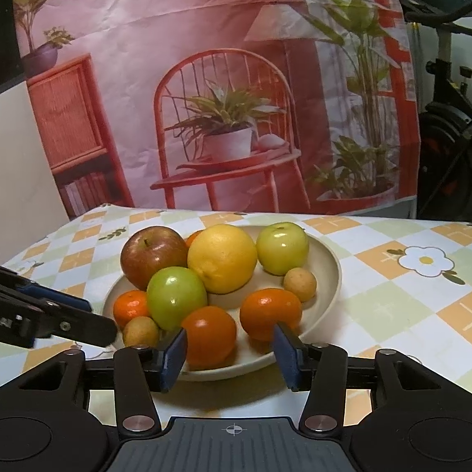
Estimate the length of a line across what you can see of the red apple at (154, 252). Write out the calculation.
True size ~ 6.0 cm
Edge pixels: (123, 271), (182, 237)
Size in pixels = sqrt((182 - 123)**2 + (271 - 237)**2) = 68 px
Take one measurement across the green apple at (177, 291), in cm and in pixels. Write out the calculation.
True size ~ 4.5 cm
Edge pixels: (150, 314), (197, 275)
Size in pixels = sqrt((197 - 150)**2 + (314 - 275)**2) = 61 px
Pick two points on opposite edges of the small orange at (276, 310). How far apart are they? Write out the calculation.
True size ~ 4.1 cm
Edge pixels: (241, 324), (300, 301)
Size in pixels = sqrt((300 - 241)**2 + (324 - 301)**2) = 63 px
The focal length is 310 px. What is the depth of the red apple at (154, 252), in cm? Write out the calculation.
Depth = focal length * true size / size in pixels = 310 * 6.0 / 68 = 27.4 cm
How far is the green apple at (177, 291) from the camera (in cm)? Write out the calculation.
Depth = focal length * true size / size in pixels = 310 * 4.5 / 61 = 22.9 cm
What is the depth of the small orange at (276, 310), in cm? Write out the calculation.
Depth = focal length * true size / size in pixels = 310 * 4.1 / 63 = 20.2 cm
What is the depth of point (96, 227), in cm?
52.8
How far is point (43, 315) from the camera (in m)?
0.127
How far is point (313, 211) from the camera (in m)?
1.011
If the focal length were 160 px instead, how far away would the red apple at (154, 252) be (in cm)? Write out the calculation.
Depth = focal length * true size / size in pixels = 160 * 6.0 / 68 = 14.1 cm
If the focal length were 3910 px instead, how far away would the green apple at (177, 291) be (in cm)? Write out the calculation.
Depth = focal length * true size / size in pixels = 3910 * 4.5 / 61 = 288.4 cm
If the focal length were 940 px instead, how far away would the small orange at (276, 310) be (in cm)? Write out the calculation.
Depth = focal length * true size / size in pixels = 940 * 4.1 / 63 = 61.2 cm
